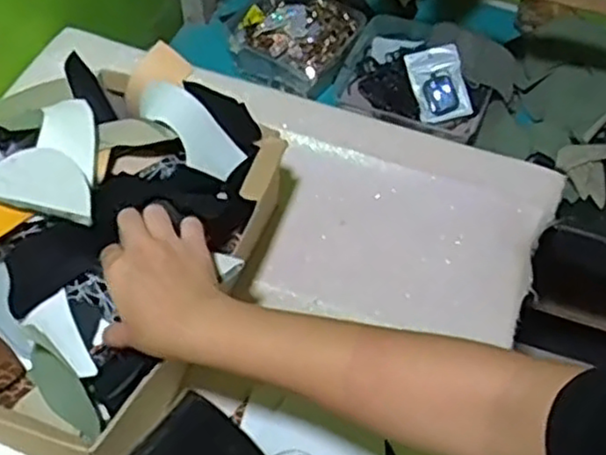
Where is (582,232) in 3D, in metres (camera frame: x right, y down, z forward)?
(0.356, 0.006, 0.874)

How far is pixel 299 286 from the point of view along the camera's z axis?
0.689 m

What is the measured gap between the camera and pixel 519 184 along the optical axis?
73.4 centimetres

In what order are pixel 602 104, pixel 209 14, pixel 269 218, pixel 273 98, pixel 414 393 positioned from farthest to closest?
pixel 209 14, pixel 602 104, pixel 273 98, pixel 269 218, pixel 414 393

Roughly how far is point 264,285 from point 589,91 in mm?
577

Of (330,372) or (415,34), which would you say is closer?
(330,372)

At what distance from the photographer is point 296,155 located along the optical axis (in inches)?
30.18

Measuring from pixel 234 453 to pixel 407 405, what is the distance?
0.443 ft

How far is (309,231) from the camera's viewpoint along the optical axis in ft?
2.373

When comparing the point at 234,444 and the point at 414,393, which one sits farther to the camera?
the point at 234,444

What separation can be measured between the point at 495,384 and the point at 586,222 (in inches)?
22.51

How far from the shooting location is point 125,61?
802mm

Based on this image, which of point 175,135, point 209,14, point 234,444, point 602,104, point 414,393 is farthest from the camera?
point 209,14

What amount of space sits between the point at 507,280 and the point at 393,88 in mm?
331

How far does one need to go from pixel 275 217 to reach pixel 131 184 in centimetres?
18.9

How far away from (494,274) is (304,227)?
19.9 cm

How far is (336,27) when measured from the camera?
981mm

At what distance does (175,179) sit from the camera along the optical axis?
615 mm

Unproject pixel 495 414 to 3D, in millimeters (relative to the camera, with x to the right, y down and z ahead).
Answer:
(102, 98, 365)

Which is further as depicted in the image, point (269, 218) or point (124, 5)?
point (124, 5)

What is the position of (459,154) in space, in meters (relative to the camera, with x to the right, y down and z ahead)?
(0.172, -0.080, 0.758)

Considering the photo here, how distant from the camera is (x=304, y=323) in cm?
44.6

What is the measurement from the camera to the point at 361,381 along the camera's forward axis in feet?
1.341
